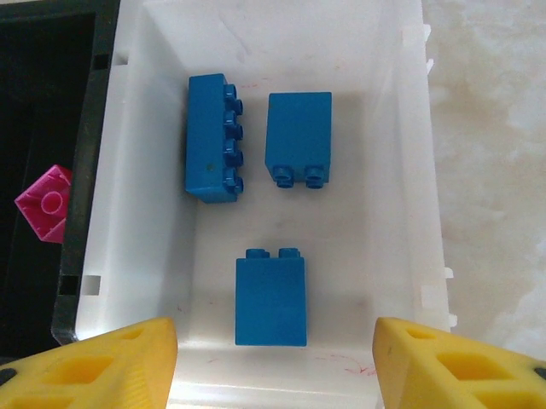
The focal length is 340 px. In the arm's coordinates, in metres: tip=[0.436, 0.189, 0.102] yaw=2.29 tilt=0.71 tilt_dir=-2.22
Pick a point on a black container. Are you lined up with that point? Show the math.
Black container: pixel (55, 43)
Going straight down, the gripper lands at: (296, 318)
Error right in the image ≈ -0.110 m
Error up in the image ≈ 0.129 m
Image right, in the arm's axes = (cos(yaw), sin(yaw)) = (cos(2.29), sin(2.29)) = (-0.659, 0.752)
Image up, in the arm's axes = (-sin(yaw), cos(yaw)) = (-0.752, -0.659)
Move = error right × image right + error up × image up = -0.110 × (-0.659, 0.752) + 0.129 × (-0.752, -0.659) = (-0.025, -0.168) m
New position = tip + move = (0.436, 0.189) + (-0.025, -0.168) = (0.411, 0.021) m
Length of the move = √((-0.025)² + (-0.168)²) = 0.170 m
Lined up (within 0.02 m)? 0.170 ≥ 0.02, so no
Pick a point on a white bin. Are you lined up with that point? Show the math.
White bin: pixel (164, 249)
Going straight down, the gripper lands at: (296, 318)
Error right in the image ≈ -0.066 m
Error up in the image ≈ 0.032 m
Image right, in the arm's axes = (cos(yaw), sin(yaw)) = (cos(2.29), sin(2.29)) = (-0.659, 0.752)
Image up, in the arm's axes = (-sin(yaw), cos(yaw)) = (-0.752, -0.659)
Move = error right × image right + error up × image up = -0.066 × (-0.659, 0.752) + 0.032 × (-0.752, -0.659) = (0.019, -0.071) m
New position = tip + move = (0.436, 0.189) + (0.019, -0.071) = (0.455, 0.118) m
Length of the move = √(0.019² + (-0.071)²) = 0.073 m
Lined up (within 0.02 m)? 0.073 ≥ 0.02, so no
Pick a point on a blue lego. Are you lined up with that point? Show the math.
Blue lego: pixel (270, 285)
Going straight down, the gripper lands at: (296, 318)
Error right in the image ≈ -0.012 m
Error up in the image ≈ 0.015 m
Image right, in the arm's axes = (cos(yaw), sin(yaw)) = (cos(2.29), sin(2.29)) = (-0.659, 0.752)
Image up, in the arm's axes = (-sin(yaw), cos(yaw)) = (-0.752, -0.659)
Move = error right × image right + error up × image up = -0.012 × (-0.659, 0.752) + 0.015 × (-0.752, -0.659) = (-0.003, -0.019) m
New position = tip + move = (0.436, 0.189) + (-0.003, -0.019) = (0.433, 0.170) m
Length of the move = √((-0.003)² + (-0.019)²) = 0.019 m
Lined up (within 0.02 m)? 0.019 < 0.02, so yes
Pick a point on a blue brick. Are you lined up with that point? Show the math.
Blue brick: pixel (299, 145)
Going straight down, the gripper lands at: (296, 318)
Error right in the image ≈ 0.003 m
Error up in the image ≈ 0.081 m
Image right, in the arm's axes = (cos(yaw), sin(yaw)) = (cos(2.29), sin(2.29)) = (-0.659, 0.752)
Image up, in the arm's axes = (-sin(yaw), cos(yaw)) = (-0.752, -0.659)
Move = error right × image right + error up × image up = 0.003 × (-0.659, 0.752) + 0.081 × (-0.752, -0.659) = (-0.063, -0.051) m
New position = tip + move = (0.436, 0.189) + (-0.063, -0.051) = (0.373, 0.138) m
Length of the move = √((-0.063)² + (-0.051)²) = 0.081 m
Lined up (within 0.02 m)? 0.081 ≥ 0.02, so no
